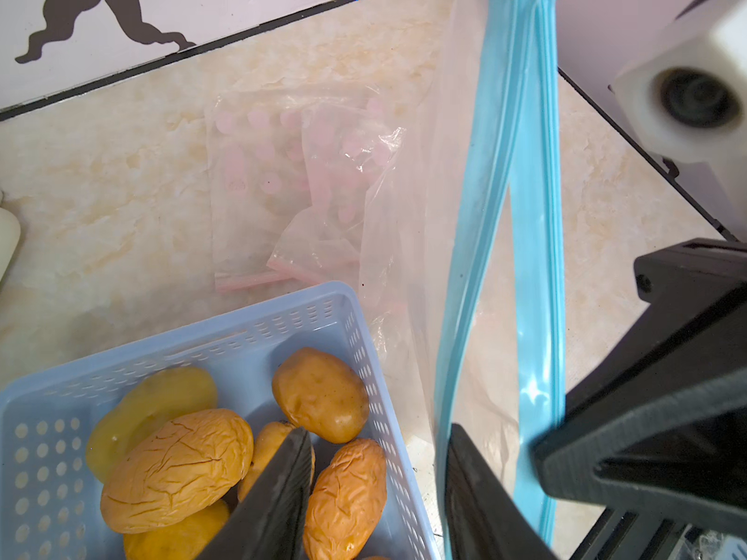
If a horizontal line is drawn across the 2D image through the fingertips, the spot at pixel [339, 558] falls below it.
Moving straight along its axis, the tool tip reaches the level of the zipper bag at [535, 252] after 0.023 m.
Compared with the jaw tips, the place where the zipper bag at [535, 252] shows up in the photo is higher.
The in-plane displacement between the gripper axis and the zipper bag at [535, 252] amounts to 0.049 m right and 0.050 m up.
